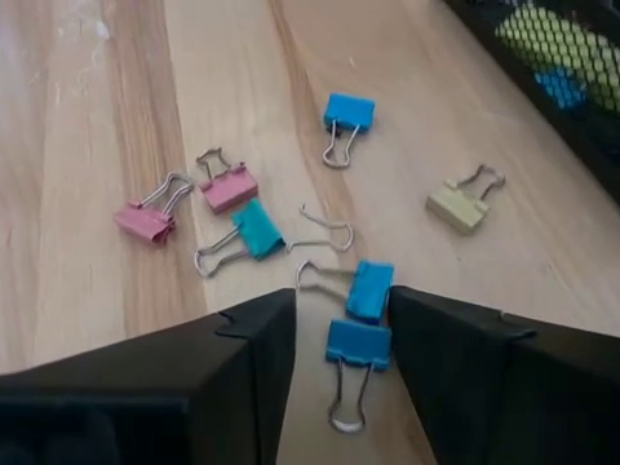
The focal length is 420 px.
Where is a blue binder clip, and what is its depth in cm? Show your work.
Location: (256, 230)
Edges: (197, 271), (271, 220)
Size in pixels = sqrt((271 - 197)^2 + (271 - 220)^2) = 90 px
Physical size: about 2.5 cm
Depth = focal length * physical size / size in pixels = 420 * 2.5 / 90 = 11.7 cm
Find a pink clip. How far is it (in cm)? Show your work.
Location: (230, 187)
Edges: (200, 189), (244, 167)
Size in pixels = sqrt((244 - 200)^2 + (189 - 167)^2) = 49 px
Physical size: about 1.4 cm
Depth = focal length * physical size / size in pixels = 420 * 1.4 / 49 = 12.0 cm
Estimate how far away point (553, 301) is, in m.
0.11
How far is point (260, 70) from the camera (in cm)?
14.6
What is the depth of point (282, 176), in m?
0.13
